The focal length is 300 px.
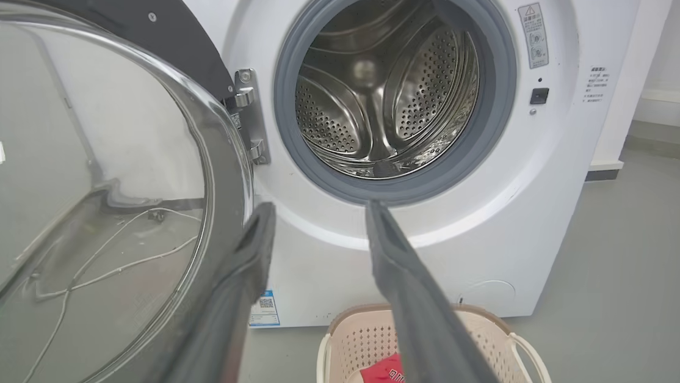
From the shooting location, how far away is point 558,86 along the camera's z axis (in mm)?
424

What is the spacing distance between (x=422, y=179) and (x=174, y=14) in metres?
0.41

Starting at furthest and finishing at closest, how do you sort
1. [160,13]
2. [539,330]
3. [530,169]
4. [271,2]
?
[539,330], [530,169], [271,2], [160,13]

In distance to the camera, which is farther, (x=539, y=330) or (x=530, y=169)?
(x=539, y=330)

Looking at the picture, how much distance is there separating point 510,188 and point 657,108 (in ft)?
5.13

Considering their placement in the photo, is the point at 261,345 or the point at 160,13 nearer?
the point at 160,13

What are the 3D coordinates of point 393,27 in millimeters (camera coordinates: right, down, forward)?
(126, -391, 711)

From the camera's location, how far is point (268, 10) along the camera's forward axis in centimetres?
37.7

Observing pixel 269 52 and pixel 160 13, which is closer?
pixel 160 13

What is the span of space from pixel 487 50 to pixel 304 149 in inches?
11.51

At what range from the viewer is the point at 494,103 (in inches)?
17.30

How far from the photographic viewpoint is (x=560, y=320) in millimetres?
658

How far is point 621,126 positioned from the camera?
1.06m

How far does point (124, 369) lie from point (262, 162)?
307mm

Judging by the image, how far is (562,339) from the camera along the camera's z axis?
0.62 meters

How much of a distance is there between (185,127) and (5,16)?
0.14 metres

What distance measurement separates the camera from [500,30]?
15.41 inches

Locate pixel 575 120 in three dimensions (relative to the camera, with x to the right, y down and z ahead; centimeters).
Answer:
(33.6, -10.1, 43.0)

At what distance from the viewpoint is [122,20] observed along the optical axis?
0.773 feet

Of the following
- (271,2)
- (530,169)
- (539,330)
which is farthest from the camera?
(539,330)

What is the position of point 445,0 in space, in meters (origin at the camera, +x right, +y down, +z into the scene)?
(0.137, -0.249, 0.390)

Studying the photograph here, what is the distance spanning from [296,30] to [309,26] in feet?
0.06

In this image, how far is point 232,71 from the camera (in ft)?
1.35
